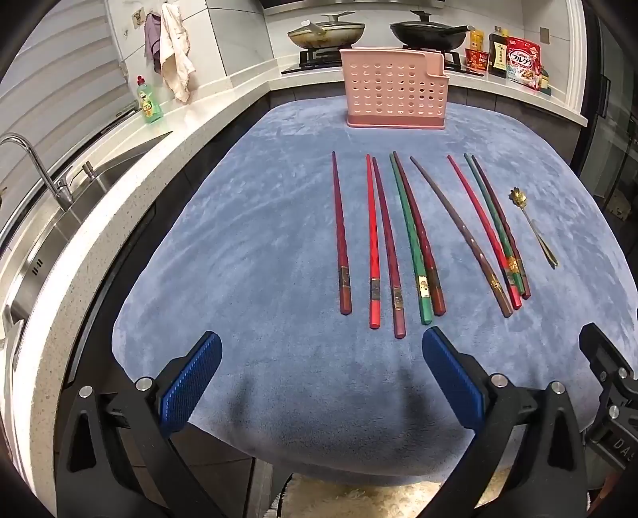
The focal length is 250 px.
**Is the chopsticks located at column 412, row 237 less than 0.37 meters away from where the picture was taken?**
Yep.

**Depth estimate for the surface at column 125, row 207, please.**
0.249 meters.

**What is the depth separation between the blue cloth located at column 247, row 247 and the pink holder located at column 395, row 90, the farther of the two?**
0.087 meters.

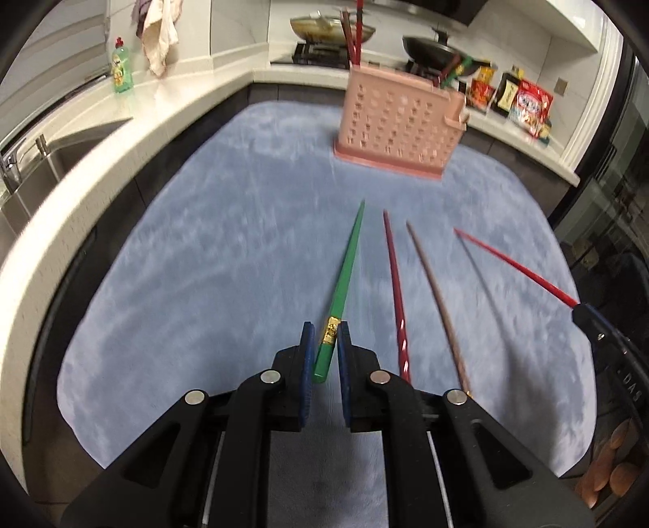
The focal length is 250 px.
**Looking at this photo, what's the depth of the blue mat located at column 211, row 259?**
0.219 meters.

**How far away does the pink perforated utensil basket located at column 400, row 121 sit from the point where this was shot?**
0.292 meters.

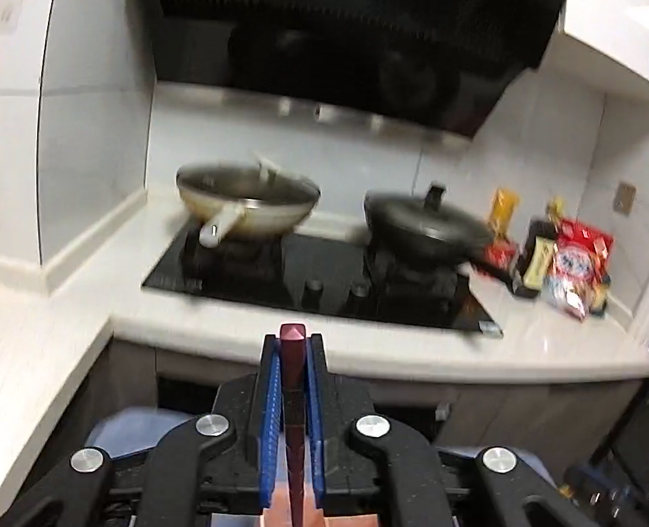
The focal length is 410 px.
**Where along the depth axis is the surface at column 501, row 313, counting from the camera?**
0.942 meters.

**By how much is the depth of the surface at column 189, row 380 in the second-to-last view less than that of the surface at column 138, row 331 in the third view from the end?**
0.035 meters.

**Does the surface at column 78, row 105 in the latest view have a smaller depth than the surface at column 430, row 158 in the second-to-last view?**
Nope.

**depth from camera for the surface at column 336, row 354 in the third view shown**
0.683 meters.

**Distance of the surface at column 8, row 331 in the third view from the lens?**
0.497 meters.

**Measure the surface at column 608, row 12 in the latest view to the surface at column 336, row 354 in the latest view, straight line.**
0.958 meters.

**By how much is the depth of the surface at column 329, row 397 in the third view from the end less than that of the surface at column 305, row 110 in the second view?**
0.322 meters.

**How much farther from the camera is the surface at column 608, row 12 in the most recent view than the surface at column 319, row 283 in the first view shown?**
0.433 meters.

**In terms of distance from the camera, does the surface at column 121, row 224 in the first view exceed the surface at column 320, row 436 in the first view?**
Yep.

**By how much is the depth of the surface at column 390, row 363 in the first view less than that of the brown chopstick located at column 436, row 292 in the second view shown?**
0.082 meters.

